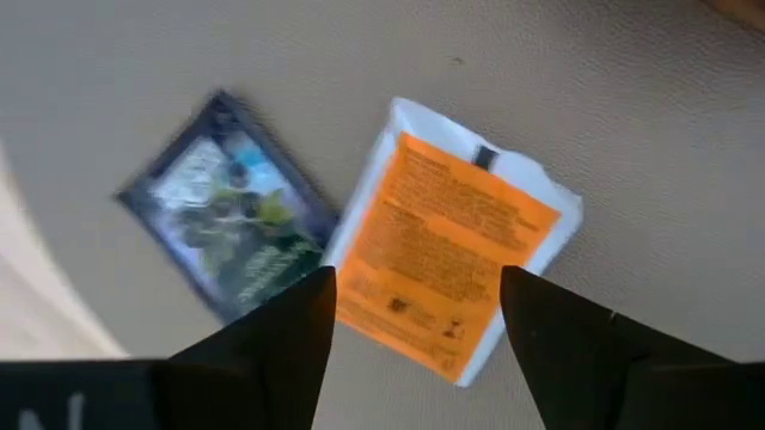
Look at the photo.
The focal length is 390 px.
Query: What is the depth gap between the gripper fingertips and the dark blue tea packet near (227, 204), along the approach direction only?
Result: 40 mm.
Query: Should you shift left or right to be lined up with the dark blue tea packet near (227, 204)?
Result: Left.
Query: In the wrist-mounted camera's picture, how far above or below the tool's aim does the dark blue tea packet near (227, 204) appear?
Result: 11 mm up.
